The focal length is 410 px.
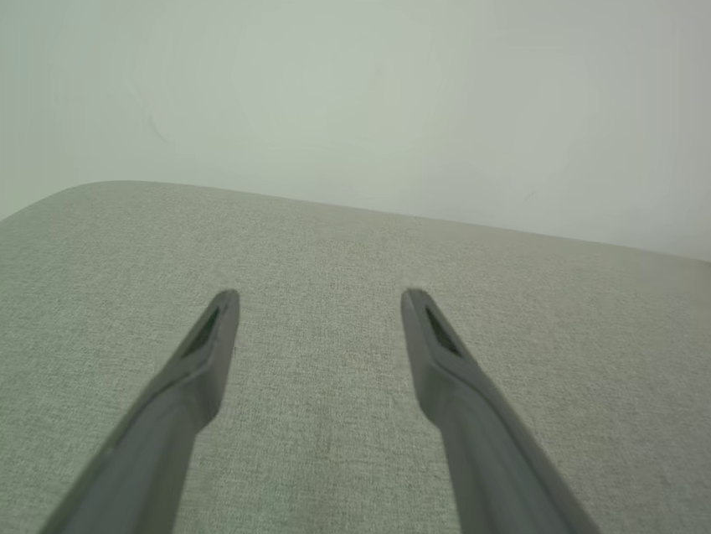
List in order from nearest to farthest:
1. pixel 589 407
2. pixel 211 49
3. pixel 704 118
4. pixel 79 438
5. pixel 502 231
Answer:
pixel 79 438 → pixel 589 407 → pixel 502 231 → pixel 211 49 → pixel 704 118

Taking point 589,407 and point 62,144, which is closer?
point 589,407

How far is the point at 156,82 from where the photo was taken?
0.543 m

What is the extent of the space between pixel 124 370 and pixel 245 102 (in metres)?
0.457

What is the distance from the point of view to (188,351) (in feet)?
0.269

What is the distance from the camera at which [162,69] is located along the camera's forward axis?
538mm

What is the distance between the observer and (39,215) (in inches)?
13.88

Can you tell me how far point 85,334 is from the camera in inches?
8.62

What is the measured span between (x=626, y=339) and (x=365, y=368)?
200 mm

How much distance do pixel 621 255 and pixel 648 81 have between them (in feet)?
0.898

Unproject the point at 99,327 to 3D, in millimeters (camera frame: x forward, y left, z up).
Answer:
(226, 152, -36)

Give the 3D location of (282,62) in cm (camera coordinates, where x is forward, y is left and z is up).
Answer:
(54.3, 9.6, 26.9)

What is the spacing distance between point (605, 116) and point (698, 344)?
390 millimetres

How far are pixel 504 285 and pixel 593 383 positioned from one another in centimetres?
10.2

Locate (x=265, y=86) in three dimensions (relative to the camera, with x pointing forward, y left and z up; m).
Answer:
(0.555, 0.122, 0.244)

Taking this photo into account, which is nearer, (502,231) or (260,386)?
(260,386)

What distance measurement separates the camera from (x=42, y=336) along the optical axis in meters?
0.214

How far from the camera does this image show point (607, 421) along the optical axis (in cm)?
23.0

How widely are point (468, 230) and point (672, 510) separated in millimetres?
292

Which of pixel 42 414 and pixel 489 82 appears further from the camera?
pixel 489 82

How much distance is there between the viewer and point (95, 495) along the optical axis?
53 mm

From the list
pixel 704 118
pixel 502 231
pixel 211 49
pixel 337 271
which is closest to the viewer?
pixel 337 271

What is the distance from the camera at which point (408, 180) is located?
61.8cm
